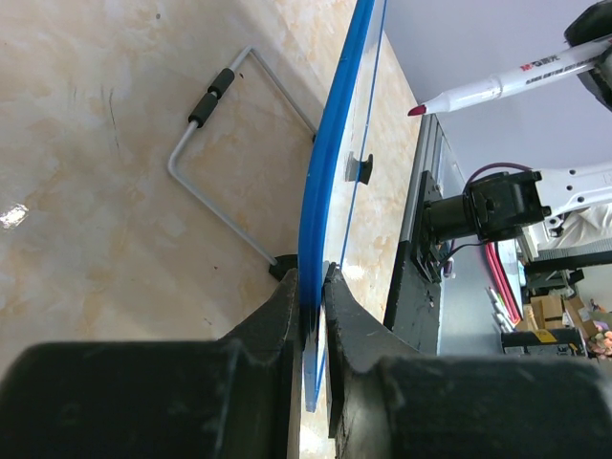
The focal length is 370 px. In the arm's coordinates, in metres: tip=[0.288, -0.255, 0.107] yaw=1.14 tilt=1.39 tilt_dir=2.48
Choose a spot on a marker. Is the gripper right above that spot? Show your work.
Marker: at (577, 59)
Where the gripper would land: (178, 308)
Offset right in the picture ≈ 0.031 m
Offset up in the picture ≈ 0.074 m
Picture right, in the arm's axes = (cos(yaw), sin(yaw)) = (cos(1.14), sin(1.14)) = (0.418, 0.909)
Picture up, in the arm's axes = (-sin(yaw), cos(yaw)) = (-0.909, 0.418)
Move = offset right × picture right + offset up × picture up = 0.031 × (0.418, 0.909) + 0.074 × (-0.909, 0.418) = (-0.054, 0.059) m
Target = tip + move = (0.288, -0.255) + (-0.054, 0.059) = (0.234, -0.196) m
Length of the move = √((-0.054)² + 0.059²) = 0.080 m
Lined up (within 0.02 m)? 0.080 ≥ 0.02, so no
